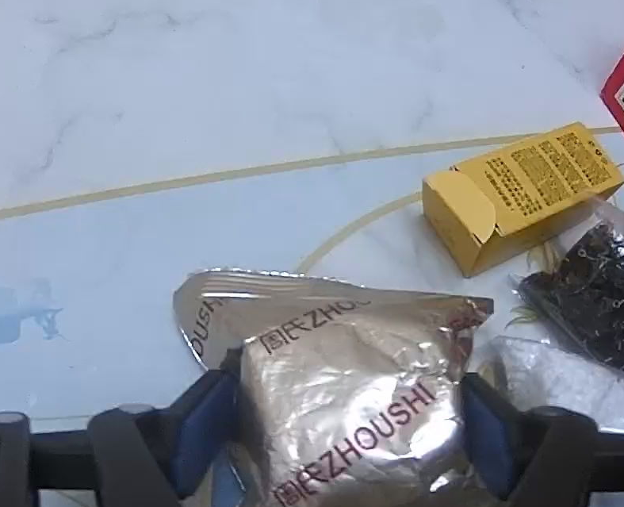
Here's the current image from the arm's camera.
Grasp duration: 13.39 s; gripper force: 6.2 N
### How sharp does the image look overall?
Slightly soft and a bit grainy

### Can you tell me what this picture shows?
A gripper is holding a shiny packet printed with ZHOUSHI over a pale marbled surface, with a yellow box, a bag of dark contents and part of a red item off to the right.

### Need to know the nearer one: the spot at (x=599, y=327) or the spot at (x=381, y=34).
The spot at (x=599, y=327)

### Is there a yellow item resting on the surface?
Yes, a yellow box is lying on the surface.

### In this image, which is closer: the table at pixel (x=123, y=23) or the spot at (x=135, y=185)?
The spot at (x=135, y=185)

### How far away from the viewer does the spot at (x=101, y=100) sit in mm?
211 millimeters

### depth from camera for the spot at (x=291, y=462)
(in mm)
122 millimeters

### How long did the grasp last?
The grasp lasted 13.39 s.

